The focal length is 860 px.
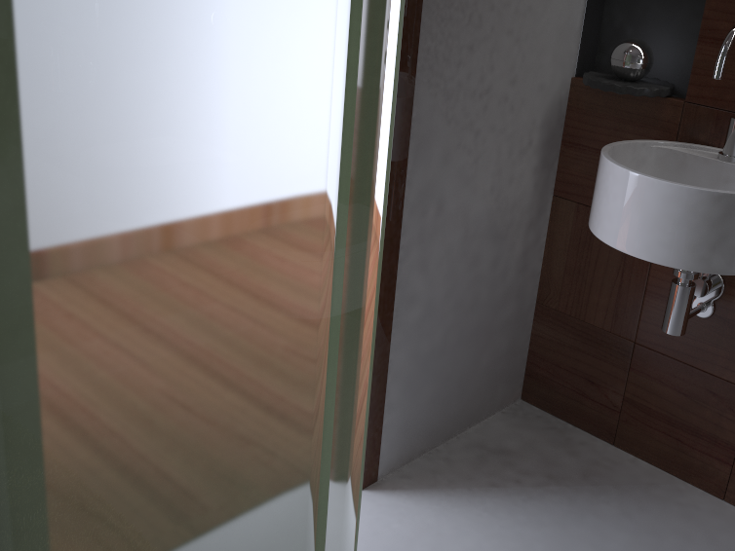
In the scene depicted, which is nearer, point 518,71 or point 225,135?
point 225,135

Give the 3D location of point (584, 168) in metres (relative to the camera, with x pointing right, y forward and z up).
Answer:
(0.56, 2.21, 0.28)

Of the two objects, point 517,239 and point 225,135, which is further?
point 517,239

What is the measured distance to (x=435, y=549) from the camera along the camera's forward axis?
1921mm

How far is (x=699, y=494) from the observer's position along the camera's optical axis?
217 centimetres

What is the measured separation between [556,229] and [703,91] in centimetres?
55

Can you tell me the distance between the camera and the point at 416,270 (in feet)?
6.48

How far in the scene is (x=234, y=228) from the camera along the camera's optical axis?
0.56 metres

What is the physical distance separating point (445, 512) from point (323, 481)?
1.40m

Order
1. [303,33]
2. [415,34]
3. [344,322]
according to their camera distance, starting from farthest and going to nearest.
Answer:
[415,34], [344,322], [303,33]

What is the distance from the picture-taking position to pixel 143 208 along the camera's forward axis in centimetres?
51

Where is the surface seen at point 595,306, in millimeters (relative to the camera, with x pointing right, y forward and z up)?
(609, 2286, -82)

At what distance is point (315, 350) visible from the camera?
659 millimetres

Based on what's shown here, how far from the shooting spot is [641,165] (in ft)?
6.45

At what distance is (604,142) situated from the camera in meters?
2.15

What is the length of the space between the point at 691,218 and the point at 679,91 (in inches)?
24.2

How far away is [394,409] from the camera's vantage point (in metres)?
2.09

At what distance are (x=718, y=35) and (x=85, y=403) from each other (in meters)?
1.78

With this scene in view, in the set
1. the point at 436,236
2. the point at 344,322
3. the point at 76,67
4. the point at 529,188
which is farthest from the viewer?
the point at 529,188

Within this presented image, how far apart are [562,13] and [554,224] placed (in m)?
0.56

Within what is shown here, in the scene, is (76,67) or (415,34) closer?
(76,67)

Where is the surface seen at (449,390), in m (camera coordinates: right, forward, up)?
(0.21, 2.25, -0.30)

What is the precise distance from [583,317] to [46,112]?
6.65ft
